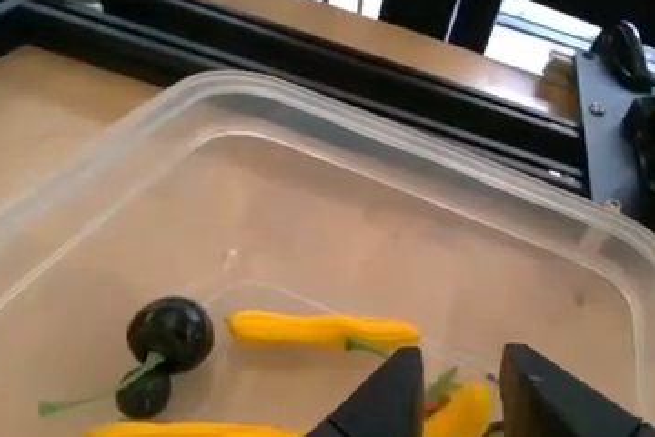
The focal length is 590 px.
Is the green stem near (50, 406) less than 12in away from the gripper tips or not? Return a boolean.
True

